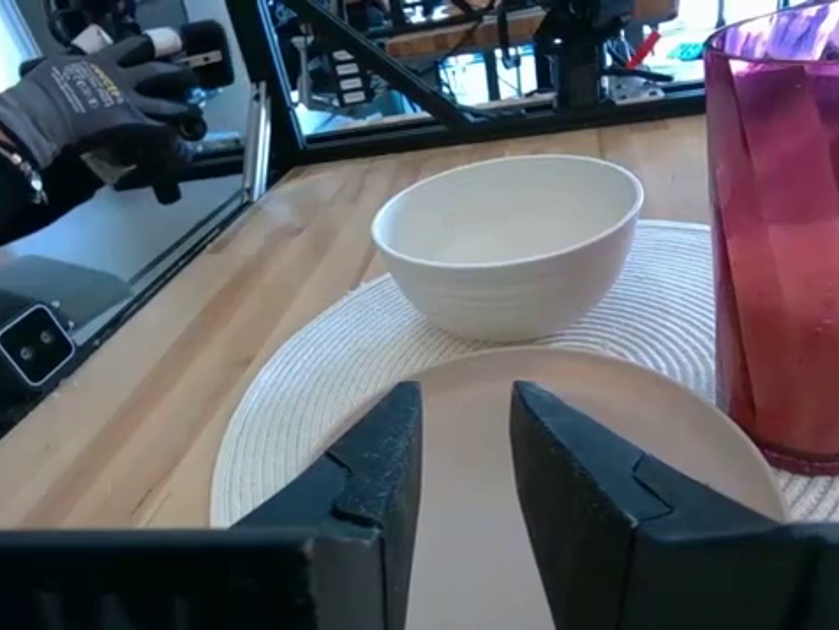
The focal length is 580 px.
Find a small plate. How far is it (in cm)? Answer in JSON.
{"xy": [475, 579], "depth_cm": 21.7}
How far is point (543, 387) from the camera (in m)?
0.29
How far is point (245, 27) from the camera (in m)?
0.62
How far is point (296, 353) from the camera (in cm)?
37.1
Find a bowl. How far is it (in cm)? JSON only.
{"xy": [503, 237], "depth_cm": 38.6}
